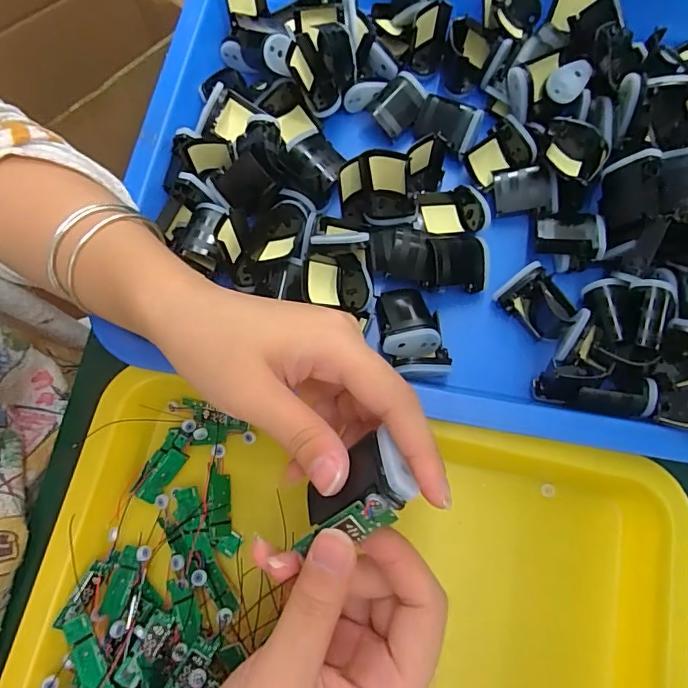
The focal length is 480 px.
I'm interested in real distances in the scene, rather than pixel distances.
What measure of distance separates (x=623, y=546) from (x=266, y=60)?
37.4 cm

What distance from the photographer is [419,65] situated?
14.33 inches

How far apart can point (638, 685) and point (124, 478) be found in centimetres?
29.3

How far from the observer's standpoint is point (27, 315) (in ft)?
1.01

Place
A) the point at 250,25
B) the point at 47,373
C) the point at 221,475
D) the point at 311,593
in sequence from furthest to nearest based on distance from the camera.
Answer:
the point at 250,25 → the point at 47,373 → the point at 221,475 → the point at 311,593

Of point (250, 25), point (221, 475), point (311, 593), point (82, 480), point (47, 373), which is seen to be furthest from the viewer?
point (250, 25)

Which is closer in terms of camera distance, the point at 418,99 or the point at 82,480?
the point at 82,480

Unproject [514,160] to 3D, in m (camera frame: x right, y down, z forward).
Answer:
(0.120, -0.129, 0.336)

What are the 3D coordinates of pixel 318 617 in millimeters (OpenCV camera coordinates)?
(-8, 90, 157)

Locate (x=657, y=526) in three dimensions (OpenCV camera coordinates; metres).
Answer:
(0.172, 0.100, 0.257)

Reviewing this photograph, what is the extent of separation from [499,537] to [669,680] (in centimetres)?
10.0

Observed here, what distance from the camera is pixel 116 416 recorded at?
268 mm

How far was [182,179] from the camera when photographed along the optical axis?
1.004 ft

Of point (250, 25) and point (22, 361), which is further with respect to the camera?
point (250, 25)

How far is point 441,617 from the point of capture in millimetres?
165

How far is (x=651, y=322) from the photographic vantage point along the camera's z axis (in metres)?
0.27

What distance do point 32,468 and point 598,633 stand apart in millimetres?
345

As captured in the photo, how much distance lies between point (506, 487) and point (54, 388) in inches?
11.66

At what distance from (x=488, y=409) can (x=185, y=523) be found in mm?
182

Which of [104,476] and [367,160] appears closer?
[104,476]

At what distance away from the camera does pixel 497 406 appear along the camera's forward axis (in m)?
0.26

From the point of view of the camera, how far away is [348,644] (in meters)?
0.18

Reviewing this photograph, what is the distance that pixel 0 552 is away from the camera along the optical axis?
25.2 centimetres
